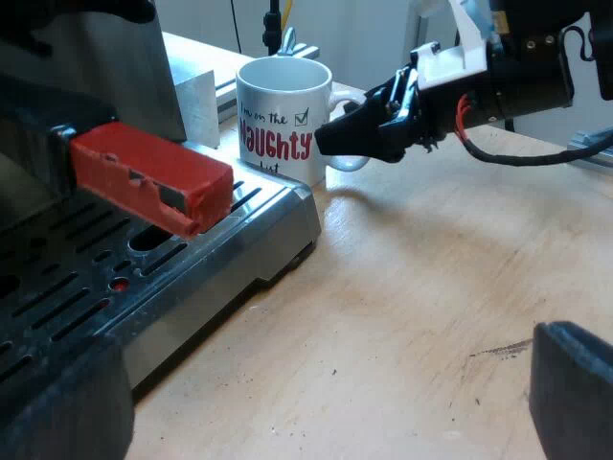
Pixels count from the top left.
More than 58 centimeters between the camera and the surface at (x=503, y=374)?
No.

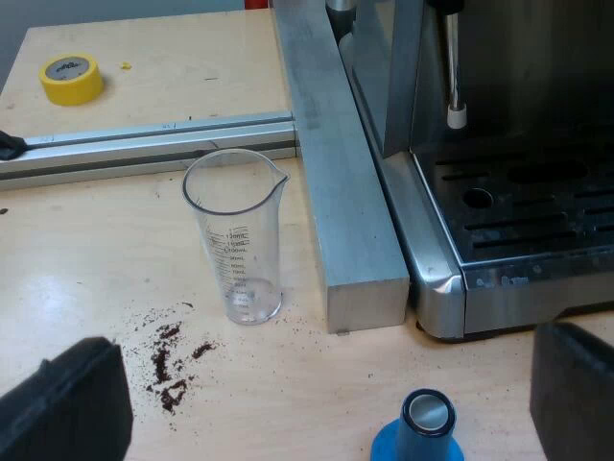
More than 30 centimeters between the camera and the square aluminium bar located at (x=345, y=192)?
Yes.

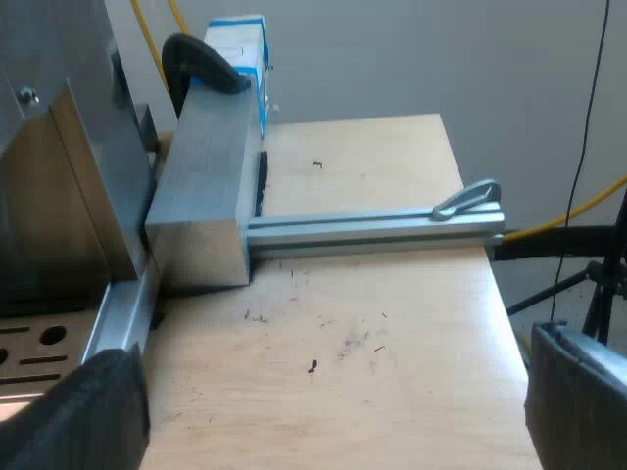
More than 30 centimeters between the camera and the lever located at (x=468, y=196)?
Yes.

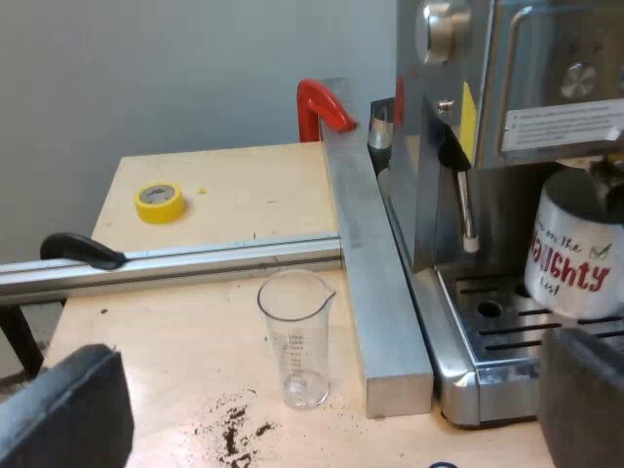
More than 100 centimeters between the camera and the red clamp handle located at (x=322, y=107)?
No.

